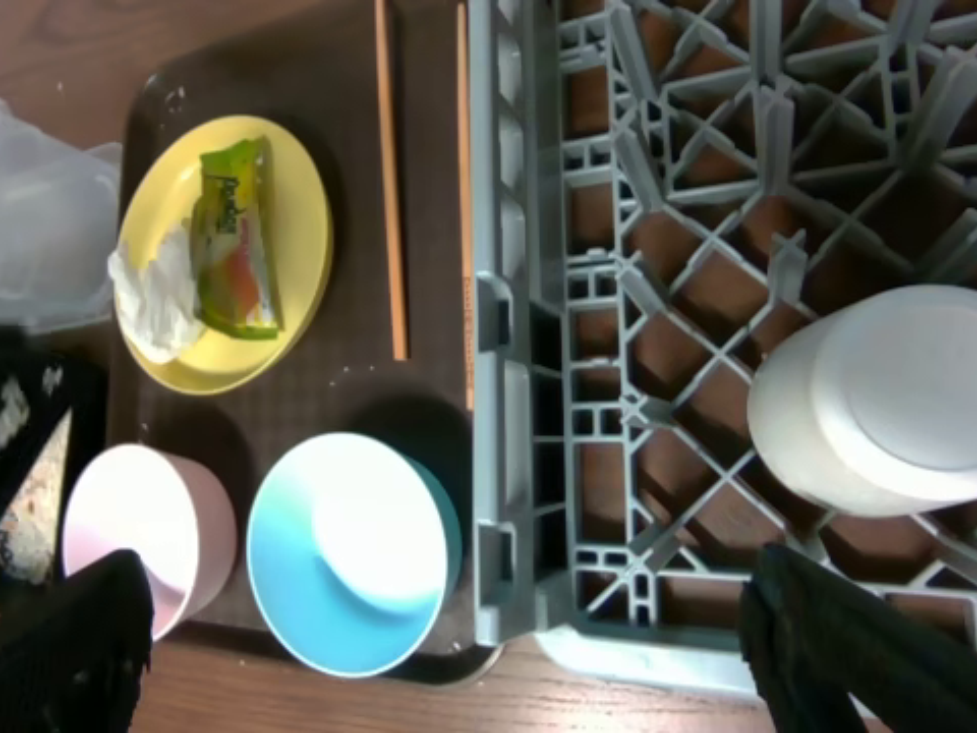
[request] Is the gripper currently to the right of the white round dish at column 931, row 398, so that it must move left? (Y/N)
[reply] N
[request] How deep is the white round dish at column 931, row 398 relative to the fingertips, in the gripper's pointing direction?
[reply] Close to 79 millimeters.
